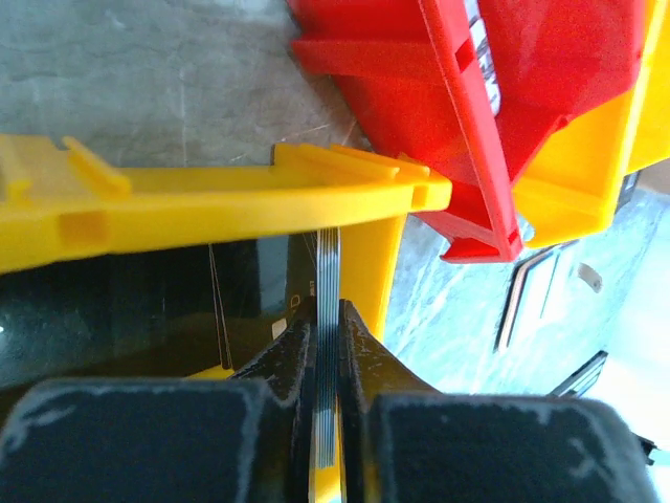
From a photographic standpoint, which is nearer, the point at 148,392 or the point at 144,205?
the point at 148,392

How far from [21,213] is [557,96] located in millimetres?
259

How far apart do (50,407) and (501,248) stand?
175mm

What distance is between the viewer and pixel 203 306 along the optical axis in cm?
17.6

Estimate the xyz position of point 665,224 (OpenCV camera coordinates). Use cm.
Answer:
(65.1, -5.8, 79.6)

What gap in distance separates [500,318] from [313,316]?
13.60 inches

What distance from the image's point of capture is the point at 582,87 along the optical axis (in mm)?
219

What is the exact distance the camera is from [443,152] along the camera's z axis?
15.9cm

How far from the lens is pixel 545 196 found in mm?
287

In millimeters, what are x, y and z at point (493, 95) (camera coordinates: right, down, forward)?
(94, -93, 240)

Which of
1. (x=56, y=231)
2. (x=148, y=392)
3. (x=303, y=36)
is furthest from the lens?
(x=303, y=36)

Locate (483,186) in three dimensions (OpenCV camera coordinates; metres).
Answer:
(0.054, -0.025, 0.148)

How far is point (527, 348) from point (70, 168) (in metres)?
0.533

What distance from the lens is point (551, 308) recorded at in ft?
1.580

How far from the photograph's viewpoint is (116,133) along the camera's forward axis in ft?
0.441

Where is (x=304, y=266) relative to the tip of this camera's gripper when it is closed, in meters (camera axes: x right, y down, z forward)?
(-0.016, -0.013, 0.055)

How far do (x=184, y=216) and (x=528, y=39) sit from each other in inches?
8.56

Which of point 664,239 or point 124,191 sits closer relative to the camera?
point 124,191

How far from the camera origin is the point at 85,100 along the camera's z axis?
126 mm

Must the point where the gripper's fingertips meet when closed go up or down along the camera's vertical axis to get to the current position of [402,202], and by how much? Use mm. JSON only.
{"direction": "up", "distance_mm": 34}

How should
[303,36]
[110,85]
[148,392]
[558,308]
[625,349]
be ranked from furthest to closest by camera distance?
[625,349]
[558,308]
[303,36]
[110,85]
[148,392]

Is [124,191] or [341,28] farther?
[341,28]

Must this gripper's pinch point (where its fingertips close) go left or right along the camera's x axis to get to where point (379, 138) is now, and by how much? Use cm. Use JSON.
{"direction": "right", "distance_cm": 2.0}

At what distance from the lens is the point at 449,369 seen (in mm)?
377

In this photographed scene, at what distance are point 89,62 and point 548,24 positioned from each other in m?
0.205

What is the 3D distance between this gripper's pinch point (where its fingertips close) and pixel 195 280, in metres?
0.062

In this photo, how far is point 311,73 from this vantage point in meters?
0.173
